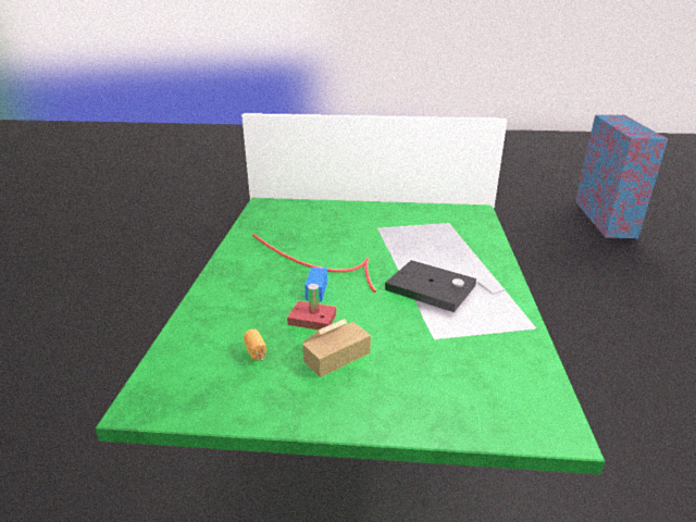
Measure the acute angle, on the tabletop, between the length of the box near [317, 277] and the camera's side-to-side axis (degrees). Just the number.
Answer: 84
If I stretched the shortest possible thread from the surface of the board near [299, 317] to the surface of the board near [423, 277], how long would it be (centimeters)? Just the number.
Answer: 13.5
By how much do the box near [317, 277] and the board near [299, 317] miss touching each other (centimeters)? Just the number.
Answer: 3.0
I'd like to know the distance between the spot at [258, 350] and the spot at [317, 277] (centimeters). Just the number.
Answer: 24.1
